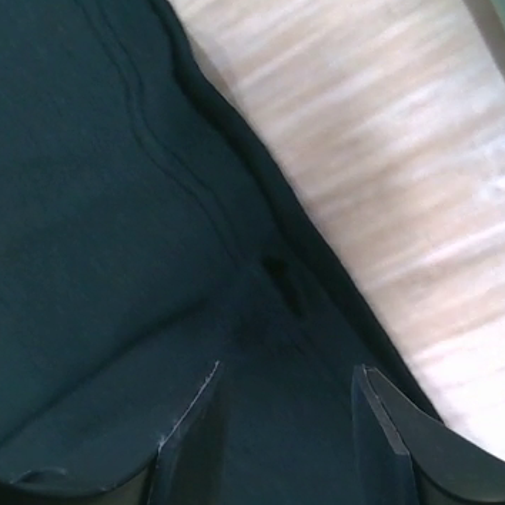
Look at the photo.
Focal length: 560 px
Is 20 centimeters more than the distance from the fingertips to the black cloth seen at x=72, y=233?
Options: No | Yes
Yes
